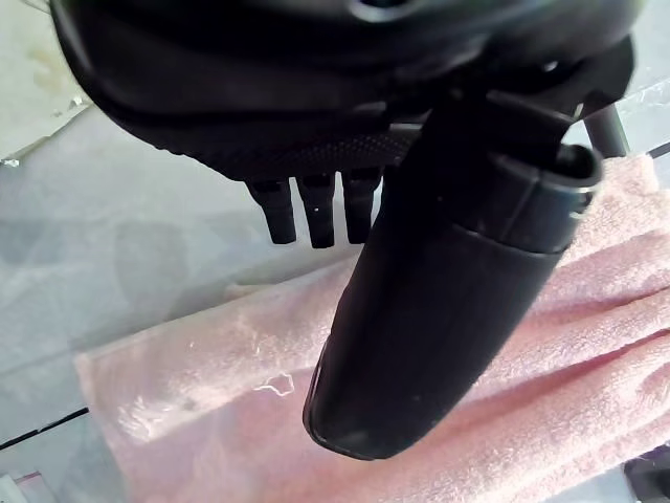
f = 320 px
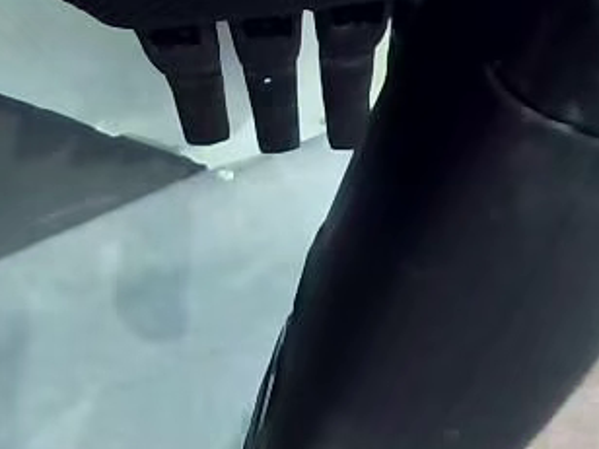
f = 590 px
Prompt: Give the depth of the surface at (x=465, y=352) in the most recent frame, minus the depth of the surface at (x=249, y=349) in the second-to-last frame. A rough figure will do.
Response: -13 cm.

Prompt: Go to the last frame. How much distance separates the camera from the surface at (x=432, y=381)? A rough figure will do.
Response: 7 cm.

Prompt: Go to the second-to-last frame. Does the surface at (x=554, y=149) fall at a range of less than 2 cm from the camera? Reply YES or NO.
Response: NO.

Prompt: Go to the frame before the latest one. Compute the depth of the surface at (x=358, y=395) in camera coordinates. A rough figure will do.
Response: 7 cm.

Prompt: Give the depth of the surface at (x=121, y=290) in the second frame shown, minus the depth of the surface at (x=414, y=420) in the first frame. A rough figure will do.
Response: 31 cm.

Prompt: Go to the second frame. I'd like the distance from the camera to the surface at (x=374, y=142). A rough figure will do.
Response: 7 cm.

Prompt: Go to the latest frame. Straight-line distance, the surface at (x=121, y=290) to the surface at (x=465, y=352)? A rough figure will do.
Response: 34 cm.

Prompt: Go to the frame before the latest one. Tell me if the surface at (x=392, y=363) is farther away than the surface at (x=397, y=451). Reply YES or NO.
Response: NO.

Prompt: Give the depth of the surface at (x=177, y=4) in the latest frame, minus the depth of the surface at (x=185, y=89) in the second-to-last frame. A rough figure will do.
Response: 2 cm.

